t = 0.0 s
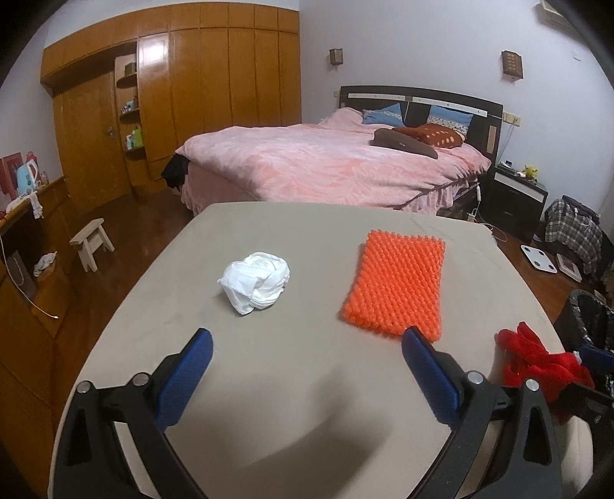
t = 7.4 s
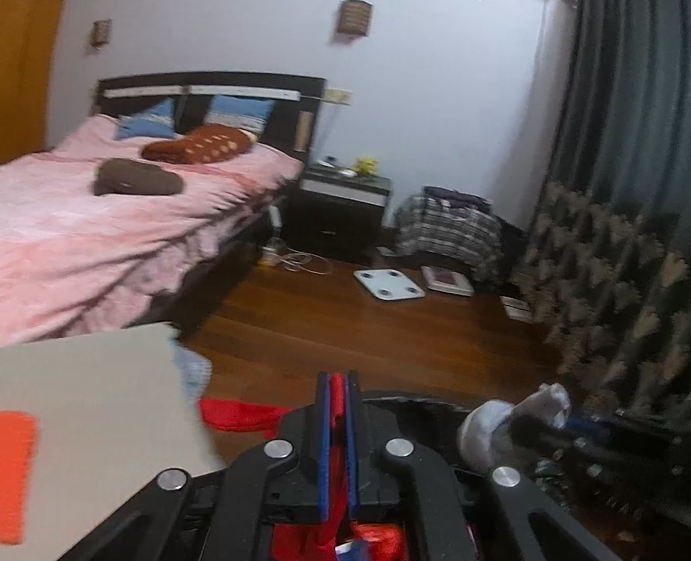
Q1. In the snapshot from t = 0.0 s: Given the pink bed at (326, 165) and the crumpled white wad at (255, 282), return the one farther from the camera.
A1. the pink bed

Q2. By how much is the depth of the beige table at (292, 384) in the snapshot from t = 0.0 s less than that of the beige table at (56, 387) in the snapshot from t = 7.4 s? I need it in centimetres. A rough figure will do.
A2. 12 cm

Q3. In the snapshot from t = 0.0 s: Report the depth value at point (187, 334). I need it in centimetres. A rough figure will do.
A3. 20 cm

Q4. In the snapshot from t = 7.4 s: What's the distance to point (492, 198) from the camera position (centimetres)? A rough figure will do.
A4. 205 cm

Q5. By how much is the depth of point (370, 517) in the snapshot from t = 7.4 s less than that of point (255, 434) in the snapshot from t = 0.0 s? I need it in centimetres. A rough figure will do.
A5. 7 cm

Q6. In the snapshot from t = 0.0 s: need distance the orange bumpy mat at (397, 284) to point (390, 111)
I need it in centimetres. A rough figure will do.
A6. 239 cm

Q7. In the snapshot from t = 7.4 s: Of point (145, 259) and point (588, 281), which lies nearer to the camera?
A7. point (145, 259)

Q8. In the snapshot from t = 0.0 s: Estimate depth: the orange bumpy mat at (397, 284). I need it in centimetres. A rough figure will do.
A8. 24 cm

